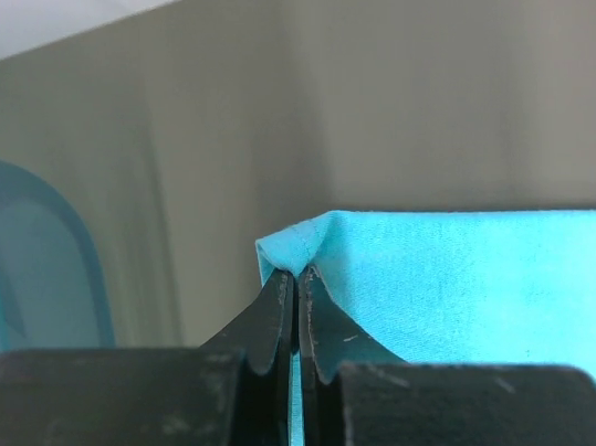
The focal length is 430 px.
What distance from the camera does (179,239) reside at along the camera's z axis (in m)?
0.16

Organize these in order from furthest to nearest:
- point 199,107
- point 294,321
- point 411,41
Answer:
point 199,107, point 411,41, point 294,321

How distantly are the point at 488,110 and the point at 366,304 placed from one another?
70 mm

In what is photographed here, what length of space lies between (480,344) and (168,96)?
0.450 feet

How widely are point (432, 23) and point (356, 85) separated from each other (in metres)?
0.03

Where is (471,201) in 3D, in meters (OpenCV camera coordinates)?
(0.053, -0.007, 0.131)

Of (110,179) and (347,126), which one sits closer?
(347,126)

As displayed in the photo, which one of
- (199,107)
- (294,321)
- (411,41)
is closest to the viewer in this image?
(294,321)

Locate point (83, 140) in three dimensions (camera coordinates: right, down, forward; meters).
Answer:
(-0.087, -0.034, 0.174)

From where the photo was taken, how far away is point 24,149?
0.602ft

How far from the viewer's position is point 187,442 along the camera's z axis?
0.03m

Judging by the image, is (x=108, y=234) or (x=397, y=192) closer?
(x=397, y=192)

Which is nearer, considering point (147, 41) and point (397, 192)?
point (397, 192)

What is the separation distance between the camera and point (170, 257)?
0.17 meters

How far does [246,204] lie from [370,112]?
5.3cm

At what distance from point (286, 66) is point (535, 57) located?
75mm

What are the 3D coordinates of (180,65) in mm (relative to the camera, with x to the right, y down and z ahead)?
(-43, -58, 157)

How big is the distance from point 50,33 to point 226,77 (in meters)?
0.08

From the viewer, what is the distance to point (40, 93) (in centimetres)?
17.9

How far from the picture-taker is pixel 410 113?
0.13m

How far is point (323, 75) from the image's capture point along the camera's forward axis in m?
0.14

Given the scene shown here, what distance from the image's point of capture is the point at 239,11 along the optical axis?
0.487ft

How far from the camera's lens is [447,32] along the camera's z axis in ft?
0.42
